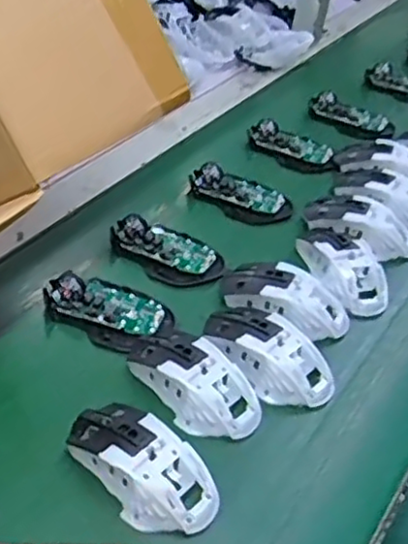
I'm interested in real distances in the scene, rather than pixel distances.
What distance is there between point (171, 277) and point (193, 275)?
0.021m

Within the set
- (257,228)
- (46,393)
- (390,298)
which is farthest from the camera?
(257,228)

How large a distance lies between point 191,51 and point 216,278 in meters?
0.504

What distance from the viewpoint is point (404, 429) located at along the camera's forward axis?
54.9 cm

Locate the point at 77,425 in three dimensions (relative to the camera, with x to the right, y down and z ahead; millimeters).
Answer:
(-91, 110, 479)

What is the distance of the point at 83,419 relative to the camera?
0.480 metres

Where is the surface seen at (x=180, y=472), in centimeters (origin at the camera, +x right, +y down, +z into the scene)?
(-1.6, 13.6, 45.6)

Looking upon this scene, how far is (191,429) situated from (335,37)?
0.902m

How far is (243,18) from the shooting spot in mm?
1050

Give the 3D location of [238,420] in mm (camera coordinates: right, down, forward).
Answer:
(25, 111, 510)

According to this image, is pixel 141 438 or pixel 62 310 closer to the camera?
pixel 141 438

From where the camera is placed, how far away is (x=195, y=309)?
0.600m

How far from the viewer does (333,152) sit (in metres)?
0.841

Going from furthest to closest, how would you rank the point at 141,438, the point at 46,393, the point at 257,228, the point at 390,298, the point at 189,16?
the point at 189,16 → the point at 257,228 → the point at 390,298 → the point at 46,393 → the point at 141,438

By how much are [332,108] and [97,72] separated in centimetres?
46.3

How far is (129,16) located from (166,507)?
1.237ft

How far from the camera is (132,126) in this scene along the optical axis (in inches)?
22.81

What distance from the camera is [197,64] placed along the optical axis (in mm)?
983

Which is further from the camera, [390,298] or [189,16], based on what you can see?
[189,16]

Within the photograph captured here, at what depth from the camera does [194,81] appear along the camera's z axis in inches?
37.28

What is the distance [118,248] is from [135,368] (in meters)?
0.157

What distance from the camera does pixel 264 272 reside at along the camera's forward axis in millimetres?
617

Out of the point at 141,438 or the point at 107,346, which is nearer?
the point at 141,438
